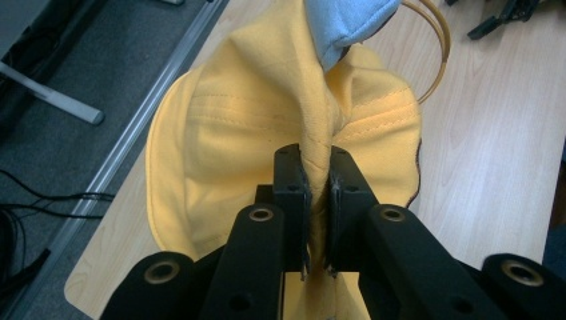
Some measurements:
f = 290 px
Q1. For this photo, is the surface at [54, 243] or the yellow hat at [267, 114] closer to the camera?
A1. The yellow hat at [267, 114]

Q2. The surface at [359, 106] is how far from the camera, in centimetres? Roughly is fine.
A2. Roughly 16 centimetres

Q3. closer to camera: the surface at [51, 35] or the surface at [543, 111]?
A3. The surface at [543, 111]

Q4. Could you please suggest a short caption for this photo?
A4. Gripper holding yellow fabric

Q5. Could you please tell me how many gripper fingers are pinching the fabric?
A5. Two fingers

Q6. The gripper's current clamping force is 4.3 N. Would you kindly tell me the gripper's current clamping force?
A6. The gripper's current clamping force is 4.3 N.

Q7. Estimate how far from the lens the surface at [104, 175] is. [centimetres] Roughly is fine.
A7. Roughly 125 centimetres

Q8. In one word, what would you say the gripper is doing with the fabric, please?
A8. Grasping

